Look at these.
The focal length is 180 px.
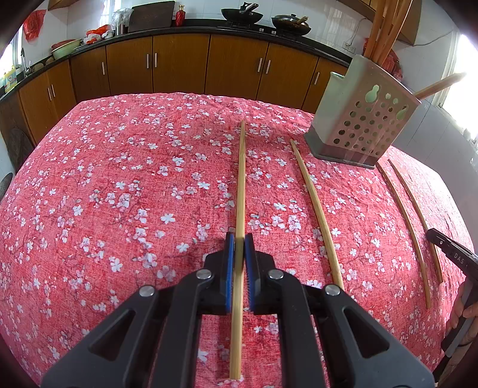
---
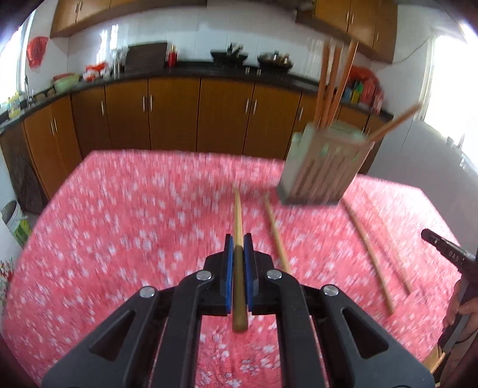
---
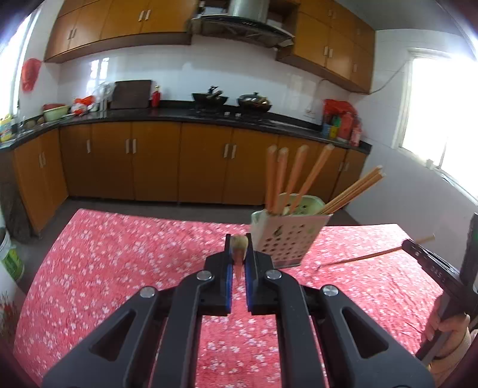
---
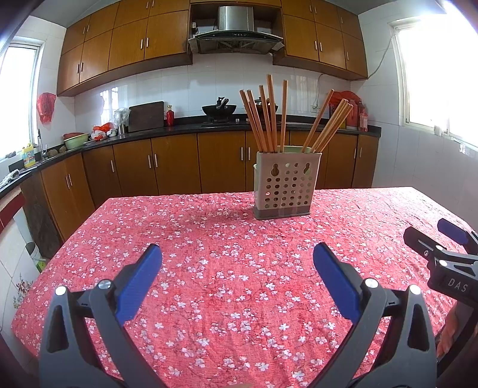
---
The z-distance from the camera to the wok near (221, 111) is 1459mm.
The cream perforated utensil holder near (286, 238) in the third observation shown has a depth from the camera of 306mm.
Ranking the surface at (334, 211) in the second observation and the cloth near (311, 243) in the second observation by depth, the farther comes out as the surface at (334, 211) in the second observation.
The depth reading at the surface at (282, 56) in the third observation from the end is 1149mm.
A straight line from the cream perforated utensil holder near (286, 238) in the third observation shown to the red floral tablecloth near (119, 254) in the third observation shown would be 322mm long.
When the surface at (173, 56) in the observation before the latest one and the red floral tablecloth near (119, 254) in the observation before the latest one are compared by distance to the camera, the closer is the red floral tablecloth near (119, 254) in the observation before the latest one.
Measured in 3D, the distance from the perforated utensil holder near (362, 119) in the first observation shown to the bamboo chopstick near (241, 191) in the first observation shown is 169mm.
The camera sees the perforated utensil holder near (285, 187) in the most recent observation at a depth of 359mm.
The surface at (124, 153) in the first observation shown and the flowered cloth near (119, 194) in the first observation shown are 57mm apart.
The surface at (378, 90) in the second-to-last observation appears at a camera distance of 1360mm.
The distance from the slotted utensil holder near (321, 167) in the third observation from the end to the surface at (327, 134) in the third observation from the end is 58mm.
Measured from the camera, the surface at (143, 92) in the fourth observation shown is 1583mm away.
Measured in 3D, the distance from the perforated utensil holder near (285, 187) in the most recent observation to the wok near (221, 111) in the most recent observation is 1325mm.
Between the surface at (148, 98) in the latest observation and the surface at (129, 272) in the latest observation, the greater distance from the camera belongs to the surface at (148, 98) in the latest observation.
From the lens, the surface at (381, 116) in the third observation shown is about 1413mm away.
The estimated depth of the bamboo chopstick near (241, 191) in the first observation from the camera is 157mm.
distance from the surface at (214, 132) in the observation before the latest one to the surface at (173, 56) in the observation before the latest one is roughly 995mm
